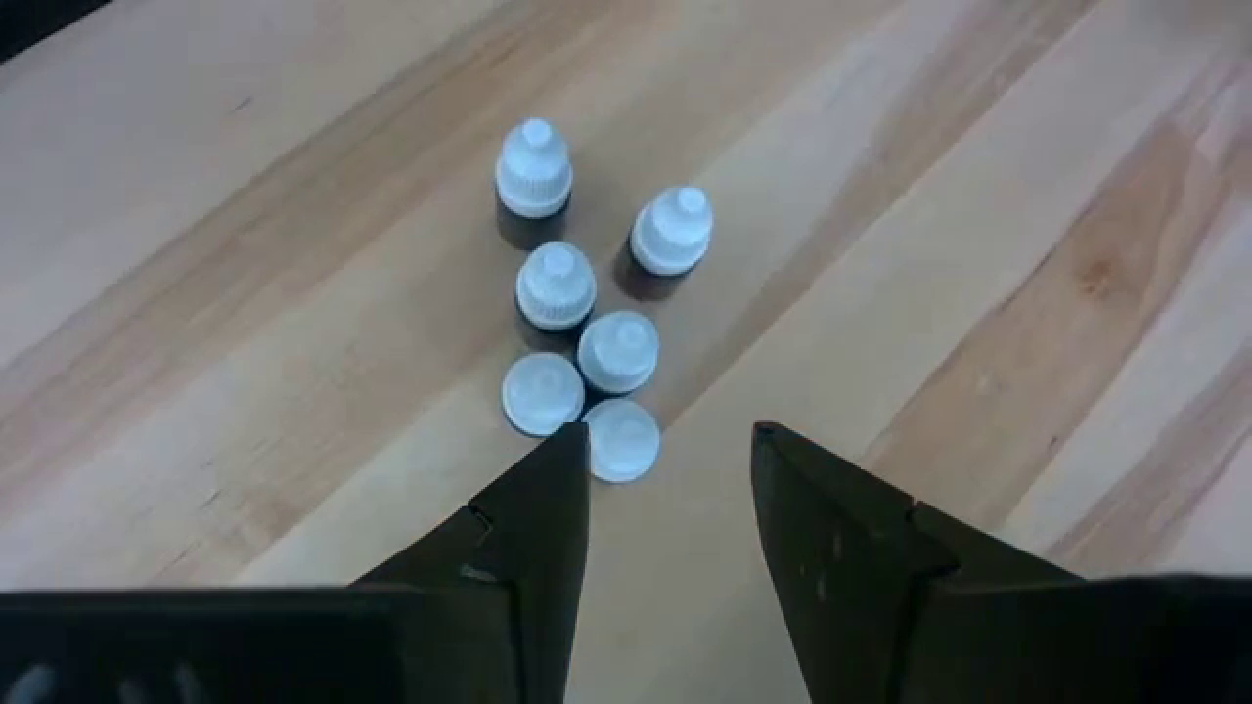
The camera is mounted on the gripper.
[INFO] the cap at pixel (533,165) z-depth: 13.6 centimeters
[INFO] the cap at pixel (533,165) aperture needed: 1.7 centimeters
